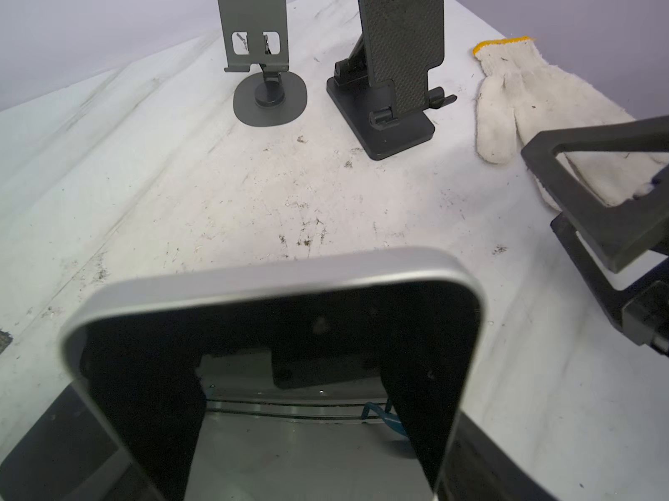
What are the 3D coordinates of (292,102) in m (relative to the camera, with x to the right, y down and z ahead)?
(-0.048, -0.152, 0.305)

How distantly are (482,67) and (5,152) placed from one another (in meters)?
0.528

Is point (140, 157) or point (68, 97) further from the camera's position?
point (68, 97)

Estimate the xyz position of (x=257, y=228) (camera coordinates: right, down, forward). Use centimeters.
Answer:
(-6.9, -1.9, 24.4)

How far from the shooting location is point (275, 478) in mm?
173

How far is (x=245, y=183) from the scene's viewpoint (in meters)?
0.263

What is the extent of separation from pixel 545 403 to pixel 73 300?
35.4 cm

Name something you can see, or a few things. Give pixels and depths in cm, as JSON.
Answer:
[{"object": "phone stand", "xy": [44, 455], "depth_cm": 16.6}]

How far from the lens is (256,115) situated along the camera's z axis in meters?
0.298

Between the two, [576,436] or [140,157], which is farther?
[140,157]

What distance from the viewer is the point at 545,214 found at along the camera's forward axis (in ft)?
0.831

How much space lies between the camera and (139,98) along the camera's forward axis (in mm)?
308

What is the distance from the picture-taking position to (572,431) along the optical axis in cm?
19.0

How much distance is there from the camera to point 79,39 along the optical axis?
0.316 metres

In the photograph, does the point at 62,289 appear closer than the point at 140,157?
Yes

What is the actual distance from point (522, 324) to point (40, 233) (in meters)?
0.411

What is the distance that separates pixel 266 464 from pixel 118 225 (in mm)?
224

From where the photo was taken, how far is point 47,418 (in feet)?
0.570
